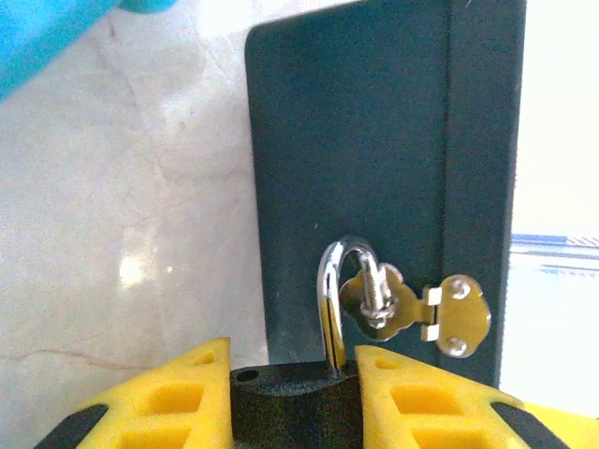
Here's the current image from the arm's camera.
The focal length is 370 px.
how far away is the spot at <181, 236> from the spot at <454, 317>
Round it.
7 centimetres

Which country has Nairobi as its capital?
Nairobi is the capital of Kenya.

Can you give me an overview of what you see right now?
My yellow gripper fingers are around a black object with a shiny curved shackle, next to a brass-coloured fitting on a dark box or panel. A pale, marble-like surface is on the left, with something bright blue at the top-left corner. The area on the right is mostly white, with a blue stripe.

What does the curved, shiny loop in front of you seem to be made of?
It seems to be made of polished metal.

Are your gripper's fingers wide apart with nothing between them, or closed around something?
They are closed around a black object.

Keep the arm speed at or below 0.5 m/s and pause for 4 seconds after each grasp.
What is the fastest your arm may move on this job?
My arm may move at up to 0.5 m/s.

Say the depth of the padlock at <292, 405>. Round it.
7 centimetres

